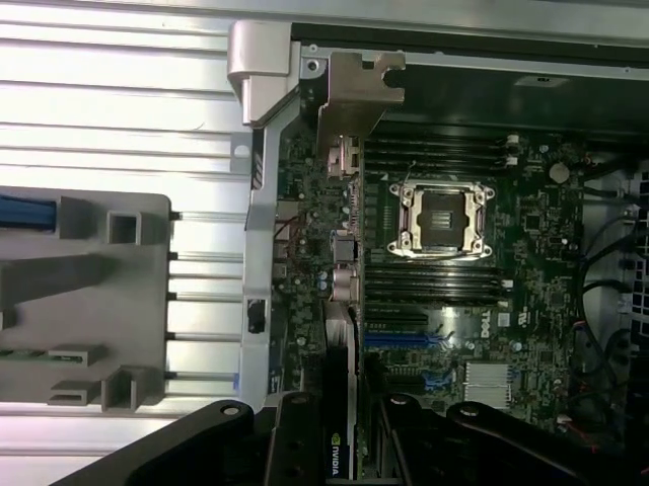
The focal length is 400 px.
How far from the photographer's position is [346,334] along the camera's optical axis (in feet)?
0.453

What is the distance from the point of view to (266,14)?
0.388 m

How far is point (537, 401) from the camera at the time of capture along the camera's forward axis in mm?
392

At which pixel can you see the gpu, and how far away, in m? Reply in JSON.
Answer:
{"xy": [345, 303], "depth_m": 0.150}

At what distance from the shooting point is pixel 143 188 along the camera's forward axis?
389 millimetres

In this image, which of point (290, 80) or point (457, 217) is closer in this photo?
point (290, 80)

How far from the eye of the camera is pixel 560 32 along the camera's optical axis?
0.394 metres

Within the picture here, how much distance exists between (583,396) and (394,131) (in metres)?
0.318

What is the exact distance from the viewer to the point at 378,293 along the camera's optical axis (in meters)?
0.380

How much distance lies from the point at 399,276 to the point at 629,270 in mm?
237

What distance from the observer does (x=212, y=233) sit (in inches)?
15.47

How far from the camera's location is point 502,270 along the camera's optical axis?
38.3 centimetres

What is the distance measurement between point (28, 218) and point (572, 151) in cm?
48.9

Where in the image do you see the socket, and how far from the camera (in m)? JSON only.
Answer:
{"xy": [443, 218], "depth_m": 0.379}

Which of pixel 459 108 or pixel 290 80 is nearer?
pixel 290 80

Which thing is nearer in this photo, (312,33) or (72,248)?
(312,33)

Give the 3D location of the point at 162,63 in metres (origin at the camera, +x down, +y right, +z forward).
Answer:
(-0.180, -0.157, 0.387)

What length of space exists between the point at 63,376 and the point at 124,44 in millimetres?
328

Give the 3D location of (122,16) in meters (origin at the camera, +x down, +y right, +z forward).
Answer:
(-0.225, -0.196, 0.384)
